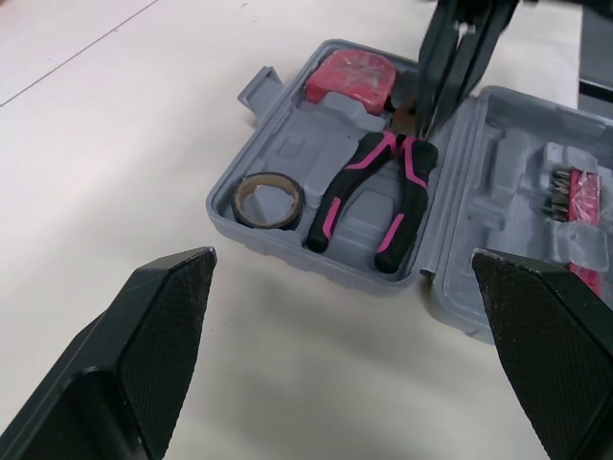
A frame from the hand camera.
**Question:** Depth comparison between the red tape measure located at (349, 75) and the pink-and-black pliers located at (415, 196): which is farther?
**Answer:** The red tape measure

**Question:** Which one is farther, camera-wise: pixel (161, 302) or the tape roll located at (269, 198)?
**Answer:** The tape roll located at (269, 198)

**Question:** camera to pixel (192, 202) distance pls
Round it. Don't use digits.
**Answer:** Twenty-three centimetres

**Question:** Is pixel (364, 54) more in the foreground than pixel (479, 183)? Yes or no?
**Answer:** No

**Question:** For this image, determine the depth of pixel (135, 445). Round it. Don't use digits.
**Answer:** Six centimetres

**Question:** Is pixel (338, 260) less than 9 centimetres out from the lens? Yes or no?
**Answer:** No

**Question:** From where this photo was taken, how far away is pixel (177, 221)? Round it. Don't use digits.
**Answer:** Twenty-two centimetres

